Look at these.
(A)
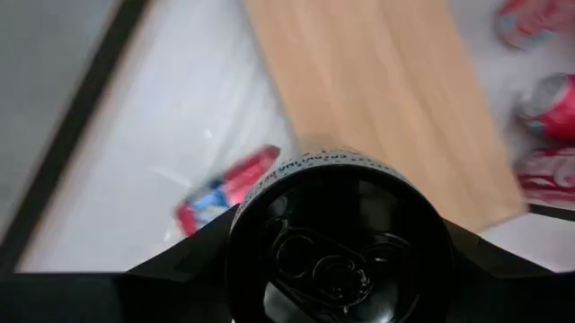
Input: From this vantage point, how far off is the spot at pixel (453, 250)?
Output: around 6.6 cm
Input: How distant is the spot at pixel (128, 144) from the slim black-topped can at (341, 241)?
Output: around 33.0 cm
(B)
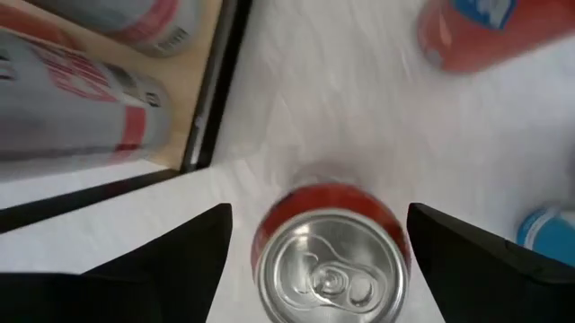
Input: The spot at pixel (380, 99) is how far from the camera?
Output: around 21.2 cm
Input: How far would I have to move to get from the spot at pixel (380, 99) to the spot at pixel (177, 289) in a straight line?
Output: around 18.8 cm
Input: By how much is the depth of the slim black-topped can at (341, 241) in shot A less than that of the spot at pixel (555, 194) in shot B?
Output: 13.4 cm
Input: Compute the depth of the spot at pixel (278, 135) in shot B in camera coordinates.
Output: around 22.3 cm
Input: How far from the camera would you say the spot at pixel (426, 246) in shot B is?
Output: around 9.2 cm
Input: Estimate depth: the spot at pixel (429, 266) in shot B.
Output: around 9.1 cm
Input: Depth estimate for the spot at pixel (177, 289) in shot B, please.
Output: around 6.7 cm
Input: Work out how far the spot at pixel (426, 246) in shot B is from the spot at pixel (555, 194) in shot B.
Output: around 18.6 cm
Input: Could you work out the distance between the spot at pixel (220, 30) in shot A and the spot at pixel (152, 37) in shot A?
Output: around 8.0 cm
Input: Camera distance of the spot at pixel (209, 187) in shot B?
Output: around 23.3 cm
